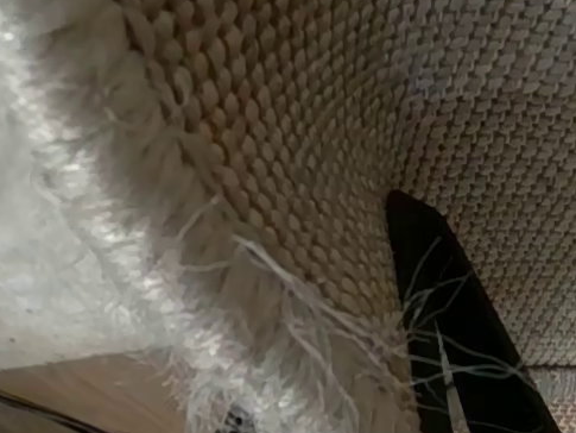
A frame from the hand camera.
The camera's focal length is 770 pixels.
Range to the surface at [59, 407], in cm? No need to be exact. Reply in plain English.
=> Estimated at 78 centimeters.
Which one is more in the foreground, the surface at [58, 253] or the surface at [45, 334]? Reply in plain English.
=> The surface at [58, 253], by the look of it.
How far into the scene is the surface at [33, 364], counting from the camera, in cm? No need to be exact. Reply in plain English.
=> Close to 68 centimeters.
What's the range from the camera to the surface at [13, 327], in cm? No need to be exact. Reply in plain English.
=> 63 centimeters or so.
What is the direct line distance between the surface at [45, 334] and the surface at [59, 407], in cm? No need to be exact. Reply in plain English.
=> About 19 centimeters apart.
